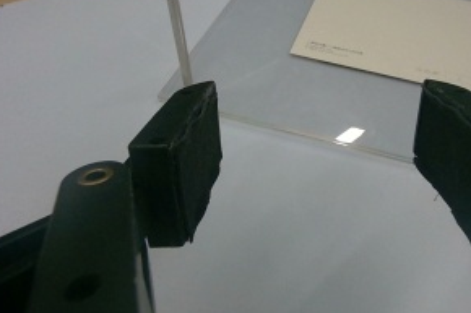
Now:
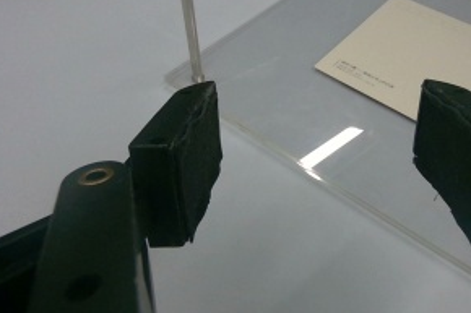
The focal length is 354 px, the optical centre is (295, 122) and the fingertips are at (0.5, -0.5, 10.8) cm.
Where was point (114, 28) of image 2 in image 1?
[105, 41]
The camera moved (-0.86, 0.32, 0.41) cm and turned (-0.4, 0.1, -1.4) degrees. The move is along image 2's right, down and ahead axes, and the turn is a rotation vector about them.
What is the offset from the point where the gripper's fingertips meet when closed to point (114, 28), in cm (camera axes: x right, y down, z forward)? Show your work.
Same point in image 1: (105, 41)
Lens distortion: small
Without the rotation = (105, 41) rotated by (0.4, -0.1, 1.4) degrees = (106, 34)
Disparity in x = 106 − 114 = -8 px, too small to triangulate
Depth by eye ≈ 25.9 cm
Right of the camera ≈ -13.4 cm
Down from the camera ≈ -6.9 cm
Offset = (right, down, depth) − fingertips = (-13.4, -6.9, 25.9) − (0.5, -0.5, 10.8) = (-13.9, -6.4, 15.1) cm
Between the fingers? no
